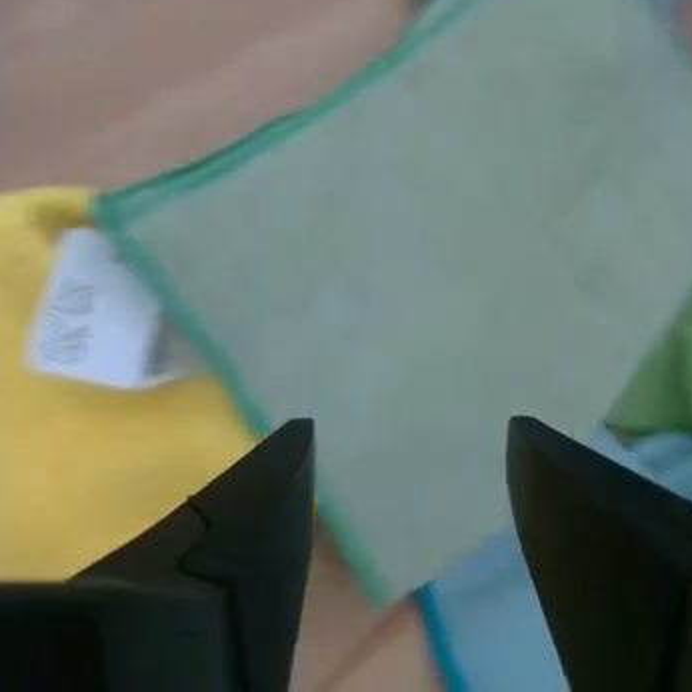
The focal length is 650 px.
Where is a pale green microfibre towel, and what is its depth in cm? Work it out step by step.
Location: (397, 275)
Edge pixels: (361, 74), (607, 410)
Apparent size = √((607 − 361)² + (410 − 74)²) = 416 px
True size ≈ 19.6 cm
Distance = focal length × true size / apparent size = 650 × 19.6 / 416 = 30.6 cm
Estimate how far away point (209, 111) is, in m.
0.290
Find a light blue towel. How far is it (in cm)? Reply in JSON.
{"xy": [491, 635], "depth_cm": 27.5}
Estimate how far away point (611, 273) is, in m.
0.317
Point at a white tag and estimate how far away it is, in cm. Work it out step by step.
Location: (99, 325)
Edge pixels: (97, 382), (121, 260)
Apparent size = √((121 − 97)² + (382 − 260)²) = 124 px
True size ≈ 4.0 cm
Distance = focal length × true size / apparent size = 650 × 4.0 / 124 = 21.0 cm
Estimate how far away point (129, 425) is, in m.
0.221
